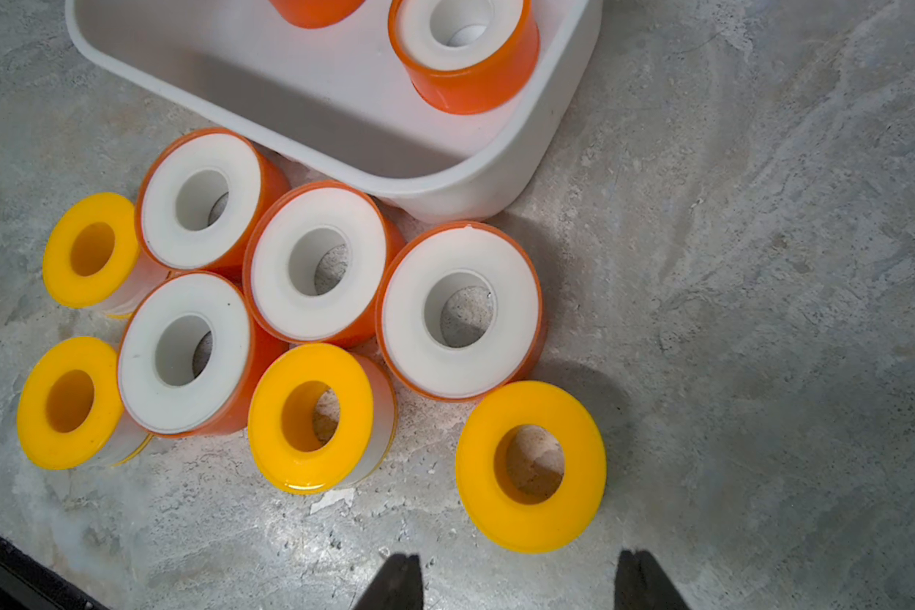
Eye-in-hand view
Counting the yellow roll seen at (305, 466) and the sealing tape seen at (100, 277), how many lie further right in the image than the sealing tape: one or none?
one
If the sealing tape were in the middle of the frame, which direction, left or right, would the camera turn to put the yellow roll there instead?
right
